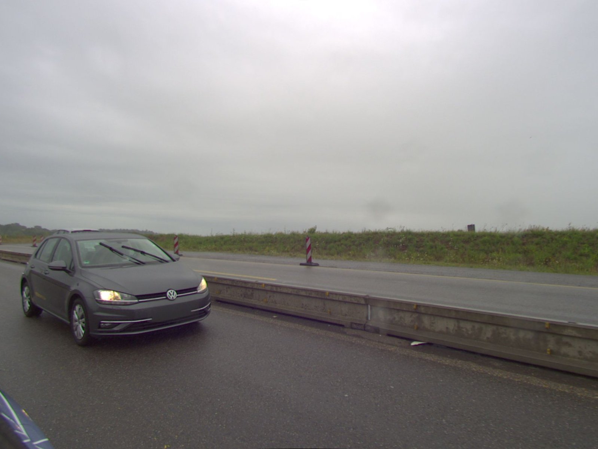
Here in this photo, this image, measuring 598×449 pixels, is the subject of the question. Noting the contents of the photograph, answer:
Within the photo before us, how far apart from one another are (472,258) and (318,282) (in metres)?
11.4

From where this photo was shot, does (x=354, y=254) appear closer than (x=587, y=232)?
No

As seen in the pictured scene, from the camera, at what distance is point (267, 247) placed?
29.0m

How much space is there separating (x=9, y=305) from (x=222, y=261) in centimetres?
1153

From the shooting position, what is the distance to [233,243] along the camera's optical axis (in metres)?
32.8

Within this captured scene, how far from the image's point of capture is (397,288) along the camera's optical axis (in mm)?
9511

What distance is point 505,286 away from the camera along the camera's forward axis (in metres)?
9.43

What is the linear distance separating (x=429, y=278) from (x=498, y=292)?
261 cm

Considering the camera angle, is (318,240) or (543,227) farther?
(318,240)

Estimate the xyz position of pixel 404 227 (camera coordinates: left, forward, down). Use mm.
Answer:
(-6762, 23717, 167)

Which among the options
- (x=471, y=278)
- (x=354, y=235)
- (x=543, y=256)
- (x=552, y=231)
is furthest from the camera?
(x=354, y=235)

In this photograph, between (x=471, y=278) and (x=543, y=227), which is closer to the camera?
(x=471, y=278)

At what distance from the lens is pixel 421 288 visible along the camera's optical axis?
30.6 feet

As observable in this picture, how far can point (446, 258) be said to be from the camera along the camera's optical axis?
19.4m

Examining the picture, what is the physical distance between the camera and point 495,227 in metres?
22.6

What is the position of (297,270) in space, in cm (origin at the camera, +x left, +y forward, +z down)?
(5, 1388, 167)

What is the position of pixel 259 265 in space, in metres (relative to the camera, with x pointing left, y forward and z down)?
(1.72, 16.43, 1.76)

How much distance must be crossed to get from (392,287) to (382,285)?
376 millimetres

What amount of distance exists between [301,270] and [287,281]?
9.11ft

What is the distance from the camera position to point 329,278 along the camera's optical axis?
11.7 metres

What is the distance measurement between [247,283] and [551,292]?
759 centimetres

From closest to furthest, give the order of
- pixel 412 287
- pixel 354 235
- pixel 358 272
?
pixel 412 287 → pixel 358 272 → pixel 354 235

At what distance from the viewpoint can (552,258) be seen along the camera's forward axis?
54.0ft
